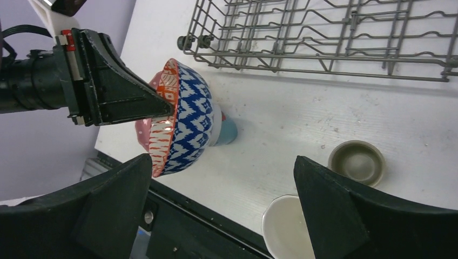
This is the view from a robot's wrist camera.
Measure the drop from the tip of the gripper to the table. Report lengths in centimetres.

27.6

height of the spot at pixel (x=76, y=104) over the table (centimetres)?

29.6

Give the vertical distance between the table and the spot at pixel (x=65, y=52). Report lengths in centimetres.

31.5

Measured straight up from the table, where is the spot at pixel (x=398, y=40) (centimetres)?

0.0

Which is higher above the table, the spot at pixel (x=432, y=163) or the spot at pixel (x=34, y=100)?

spot at pixel (x=34, y=100)

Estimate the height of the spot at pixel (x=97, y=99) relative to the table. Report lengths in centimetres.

27.9

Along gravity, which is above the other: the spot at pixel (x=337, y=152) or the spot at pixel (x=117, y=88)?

spot at pixel (x=117, y=88)

